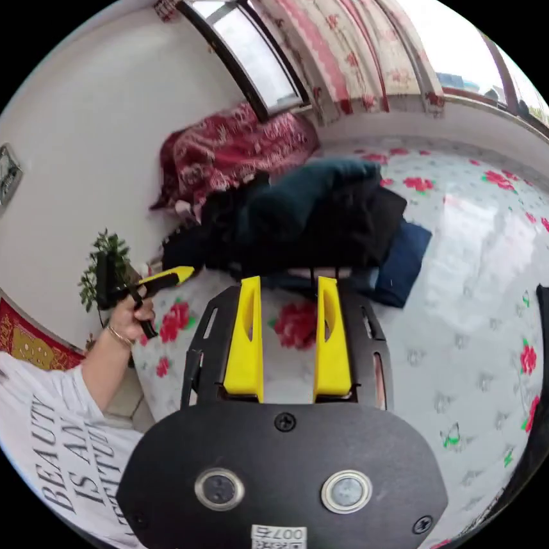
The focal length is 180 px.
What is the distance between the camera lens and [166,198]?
45.84 inches

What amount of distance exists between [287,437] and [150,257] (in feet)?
5.175

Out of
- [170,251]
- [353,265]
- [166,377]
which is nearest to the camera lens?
[353,265]

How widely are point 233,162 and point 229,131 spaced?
0.883 ft

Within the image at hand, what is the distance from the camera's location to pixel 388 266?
0.357 m

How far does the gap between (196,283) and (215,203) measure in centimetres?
39.7

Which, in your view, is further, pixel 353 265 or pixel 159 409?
pixel 159 409

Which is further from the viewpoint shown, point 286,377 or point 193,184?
point 193,184

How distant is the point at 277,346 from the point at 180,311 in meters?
0.534

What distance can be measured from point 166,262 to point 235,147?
884 millimetres

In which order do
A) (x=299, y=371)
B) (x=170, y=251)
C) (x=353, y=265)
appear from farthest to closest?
(x=170, y=251) → (x=299, y=371) → (x=353, y=265)

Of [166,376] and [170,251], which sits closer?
[166,376]

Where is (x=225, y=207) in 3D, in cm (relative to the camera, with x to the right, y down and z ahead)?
(-17.7, -24.3, 61.7)

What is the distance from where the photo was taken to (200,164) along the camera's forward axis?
3.199ft

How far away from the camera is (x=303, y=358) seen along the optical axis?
1.449 ft

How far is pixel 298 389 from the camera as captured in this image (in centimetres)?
39.2

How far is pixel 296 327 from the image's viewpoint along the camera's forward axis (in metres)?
0.509

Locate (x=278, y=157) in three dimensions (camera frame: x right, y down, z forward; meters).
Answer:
(0.031, -0.887, 1.202)

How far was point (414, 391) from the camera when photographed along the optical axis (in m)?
0.285

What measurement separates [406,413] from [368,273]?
0.341 m

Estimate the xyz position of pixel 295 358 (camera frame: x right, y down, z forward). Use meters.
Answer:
(0.057, 0.225, 0.448)

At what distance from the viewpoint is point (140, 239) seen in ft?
3.788

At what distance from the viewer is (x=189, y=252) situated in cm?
90.1
